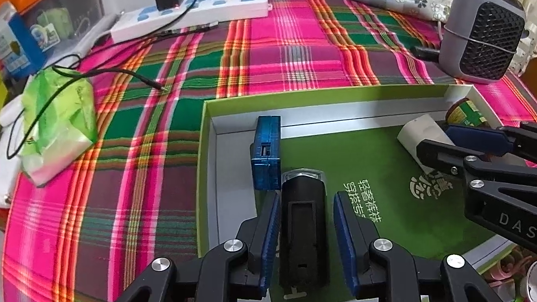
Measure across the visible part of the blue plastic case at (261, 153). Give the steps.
Physical size ≈ 1.6 cm
Edge pixels: (250, 153), (279, 153)
Size in the image = 279 − 250 = 29 px
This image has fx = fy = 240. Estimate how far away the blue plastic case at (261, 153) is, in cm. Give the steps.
Distance = focal length × physical size ÷ size in the image = 240 × 1.6 ÷ 29 = 13.2 cm
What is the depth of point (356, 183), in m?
0.159
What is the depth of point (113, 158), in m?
0.155
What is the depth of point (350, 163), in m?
0.169
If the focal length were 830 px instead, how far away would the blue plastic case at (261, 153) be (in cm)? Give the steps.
Distance = focal length × physical size ÷ size in the image = 830 × 1.6 ÷ 29 = 45.8 cm
